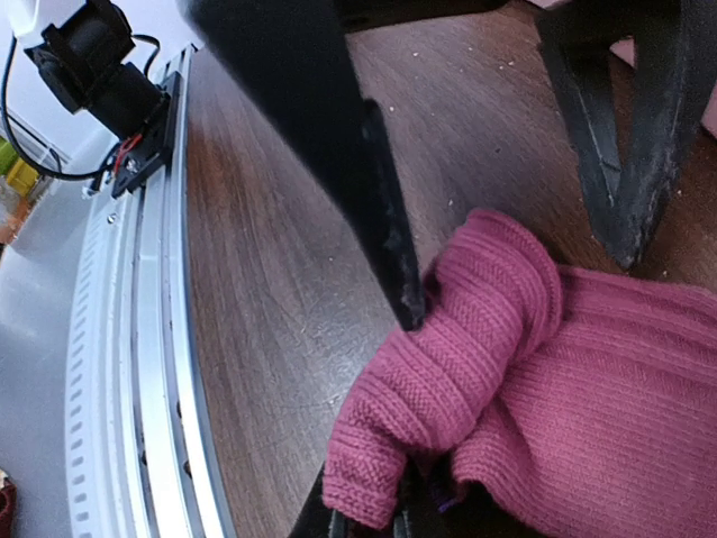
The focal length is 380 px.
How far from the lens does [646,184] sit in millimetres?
67

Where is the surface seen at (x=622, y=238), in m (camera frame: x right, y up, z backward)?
(0.067, 0.008, -0.080)

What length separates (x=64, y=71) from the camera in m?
0.21

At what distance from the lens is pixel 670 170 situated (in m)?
0.06

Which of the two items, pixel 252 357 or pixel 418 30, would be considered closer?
pixel 252 357

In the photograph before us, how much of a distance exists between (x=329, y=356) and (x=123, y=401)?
12.5cm

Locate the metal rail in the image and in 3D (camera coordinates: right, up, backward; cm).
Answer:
[121,336], at (-13.4, -3.8, -18.6)

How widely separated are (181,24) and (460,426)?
597 mm

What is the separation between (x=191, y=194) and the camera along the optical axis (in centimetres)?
21.6

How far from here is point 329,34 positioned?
44 mm

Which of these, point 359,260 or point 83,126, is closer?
point 359,260

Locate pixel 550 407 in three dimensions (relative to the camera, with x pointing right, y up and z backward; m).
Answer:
(0.049, -0.036, -0.086)

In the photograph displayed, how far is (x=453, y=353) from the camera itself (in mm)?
80

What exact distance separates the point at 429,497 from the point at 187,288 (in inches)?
6.01

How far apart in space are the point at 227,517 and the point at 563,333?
129 millimetres

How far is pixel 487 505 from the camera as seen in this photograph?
0.08m

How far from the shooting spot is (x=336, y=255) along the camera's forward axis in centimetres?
14.3

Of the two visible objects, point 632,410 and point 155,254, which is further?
point 155,254
